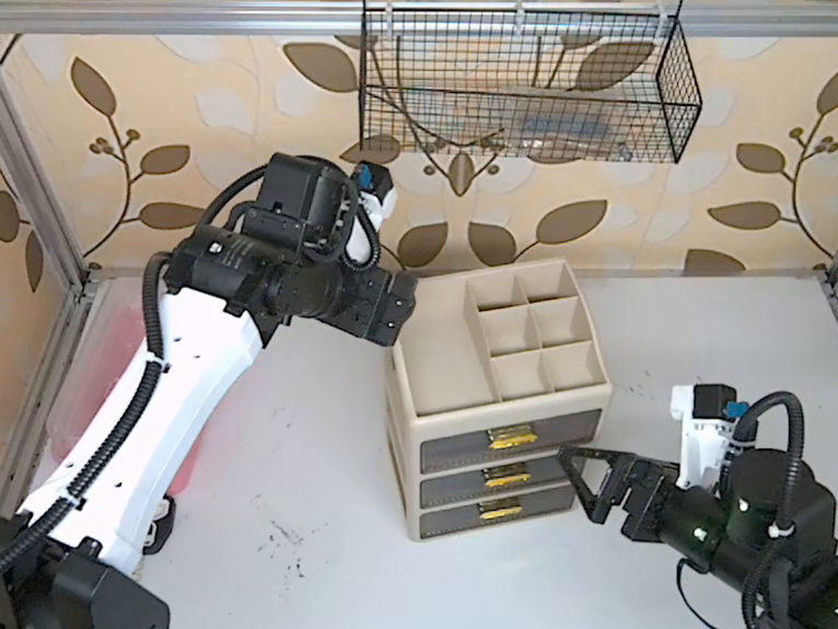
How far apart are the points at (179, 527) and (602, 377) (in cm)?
53.6
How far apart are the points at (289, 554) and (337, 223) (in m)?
0.467
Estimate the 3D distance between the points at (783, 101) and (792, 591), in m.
0.712
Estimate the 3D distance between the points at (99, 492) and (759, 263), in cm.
109.4
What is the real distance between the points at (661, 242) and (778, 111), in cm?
24.4
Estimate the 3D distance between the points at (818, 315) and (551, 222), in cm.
42.1
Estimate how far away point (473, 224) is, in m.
1.206
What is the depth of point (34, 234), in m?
1.178
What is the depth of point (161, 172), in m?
1.128
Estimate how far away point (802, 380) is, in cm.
110.6
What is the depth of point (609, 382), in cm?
78.8
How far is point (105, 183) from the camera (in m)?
1.141
